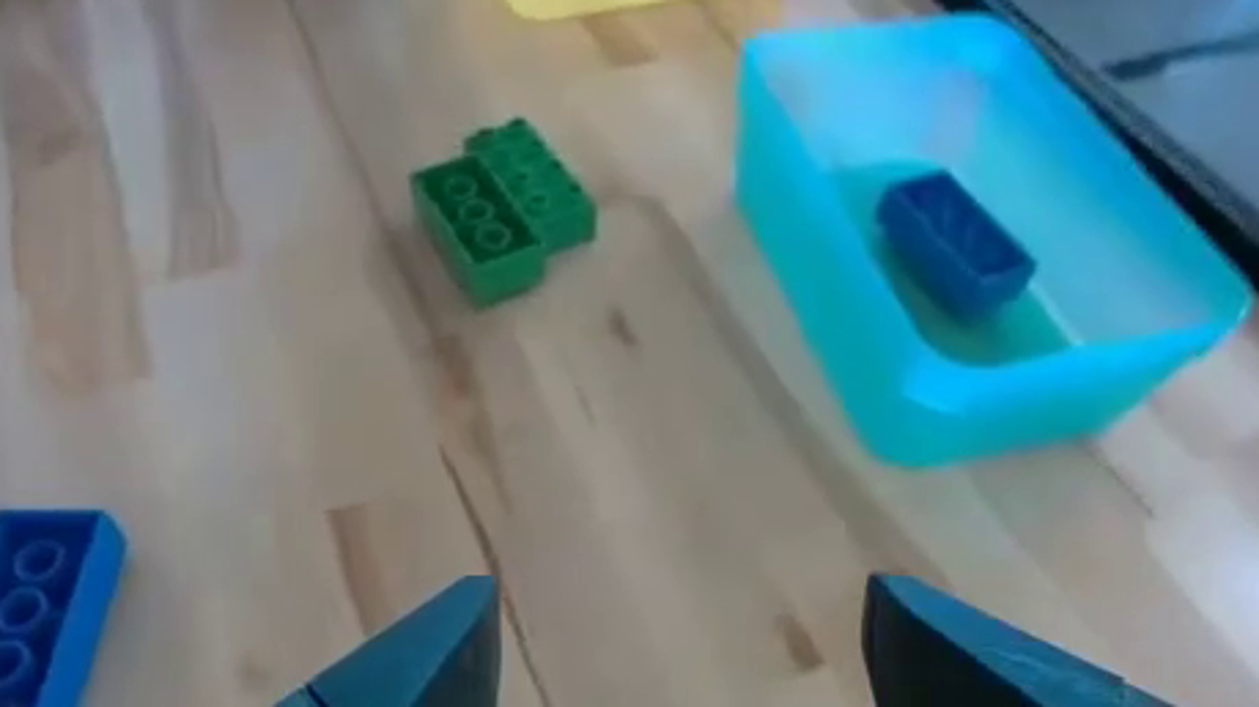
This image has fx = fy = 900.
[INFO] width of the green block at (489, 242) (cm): 4
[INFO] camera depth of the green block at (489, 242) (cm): 35
